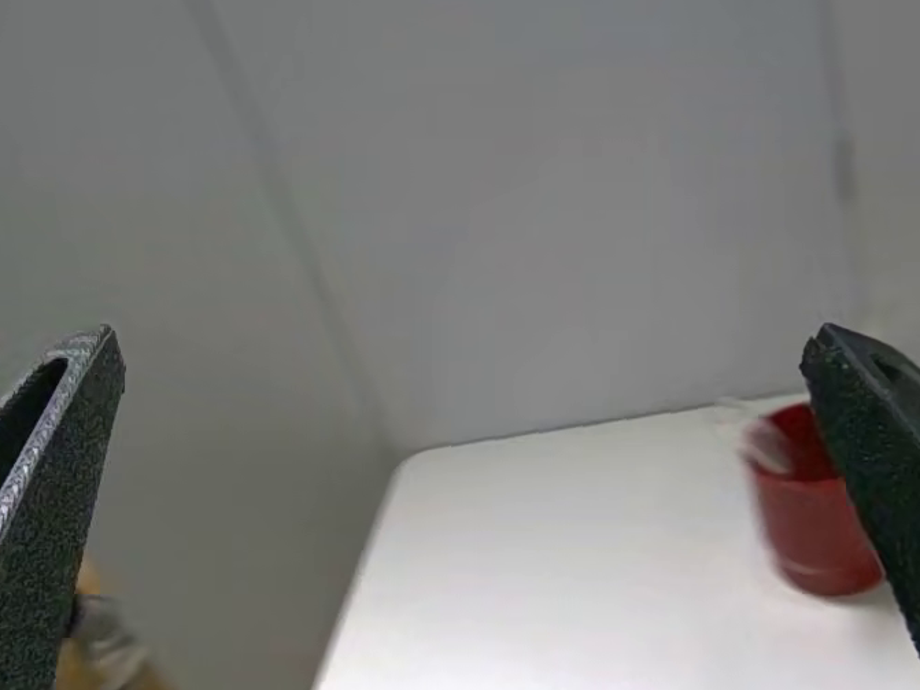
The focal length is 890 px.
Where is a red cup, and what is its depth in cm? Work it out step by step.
Location: (819, 541)
Opposite edges: (763, 418), (841, 594)
Apparent span = √((841 − 763)² + (594 − 418)²) = 193 px
Actual span ≈ 10.9 cm
Depth = focal length × actual span / apparent span = 890 × 10.9 / 193 = 50.3 cm
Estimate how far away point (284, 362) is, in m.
0.81
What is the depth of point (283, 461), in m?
0.88
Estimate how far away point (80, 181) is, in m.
0.76
